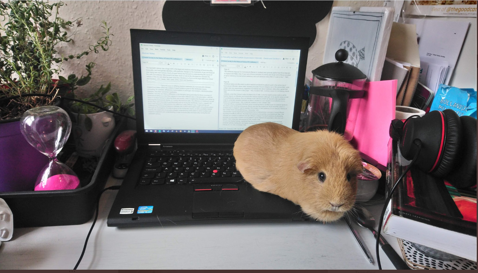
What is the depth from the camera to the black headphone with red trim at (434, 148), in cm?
42.4
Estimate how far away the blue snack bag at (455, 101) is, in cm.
58.4
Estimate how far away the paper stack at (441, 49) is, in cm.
68.1
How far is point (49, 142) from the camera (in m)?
0.48
